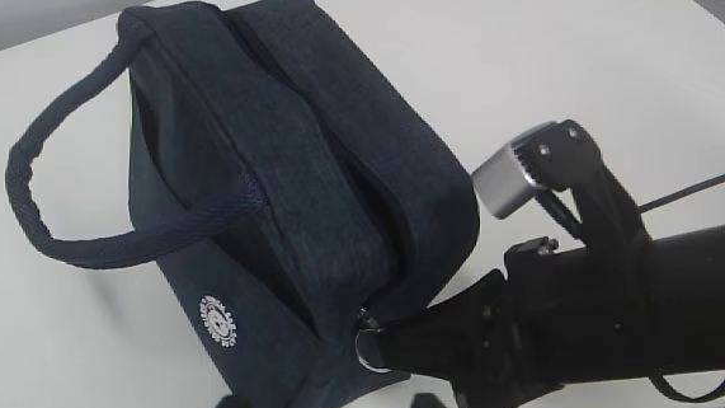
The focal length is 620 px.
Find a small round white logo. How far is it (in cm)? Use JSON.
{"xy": [219, 320], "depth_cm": 33.5}
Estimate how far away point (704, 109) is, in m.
0.603
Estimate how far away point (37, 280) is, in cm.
43.7
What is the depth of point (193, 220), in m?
0.247
